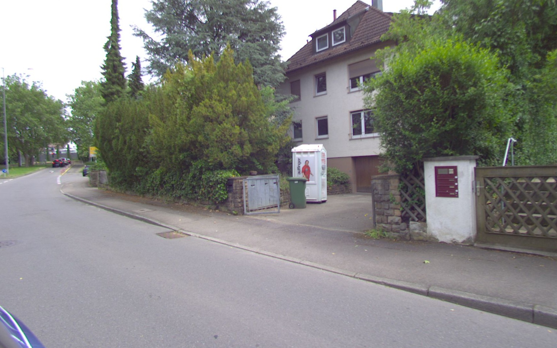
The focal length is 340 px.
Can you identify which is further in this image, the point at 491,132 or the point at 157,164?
the point at 157,164

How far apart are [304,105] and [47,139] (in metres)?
66.6

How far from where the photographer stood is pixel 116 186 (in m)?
17.4

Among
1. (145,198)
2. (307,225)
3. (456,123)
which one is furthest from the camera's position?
(145,198)

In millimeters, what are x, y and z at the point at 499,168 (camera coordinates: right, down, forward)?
(4354, -96, 6517)

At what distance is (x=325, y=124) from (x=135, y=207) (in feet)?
40.5

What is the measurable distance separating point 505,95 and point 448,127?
90 centimetres

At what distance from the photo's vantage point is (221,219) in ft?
33.5

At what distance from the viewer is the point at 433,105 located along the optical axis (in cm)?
586

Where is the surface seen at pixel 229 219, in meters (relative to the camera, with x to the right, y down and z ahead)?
(-1.42, 1.27, 9.87)

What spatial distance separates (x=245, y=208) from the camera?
9.71 metres

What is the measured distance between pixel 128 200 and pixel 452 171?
15.0 meters

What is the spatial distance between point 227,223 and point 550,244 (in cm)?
745

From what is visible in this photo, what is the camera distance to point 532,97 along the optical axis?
5072 millimetres

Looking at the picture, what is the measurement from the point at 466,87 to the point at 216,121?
263 inches

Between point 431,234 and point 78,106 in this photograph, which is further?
point 78,106

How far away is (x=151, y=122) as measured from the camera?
561 inches

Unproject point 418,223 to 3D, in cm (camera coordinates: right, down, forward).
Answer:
(247, 85, 593)

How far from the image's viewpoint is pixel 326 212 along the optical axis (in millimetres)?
13068

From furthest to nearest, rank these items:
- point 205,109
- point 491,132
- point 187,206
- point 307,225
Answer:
point 187,206, point 205,109, point 307,225, point 491,132

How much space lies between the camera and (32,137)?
2743 inches

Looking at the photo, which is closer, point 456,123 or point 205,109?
point 456,123

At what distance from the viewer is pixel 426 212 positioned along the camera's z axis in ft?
19.0
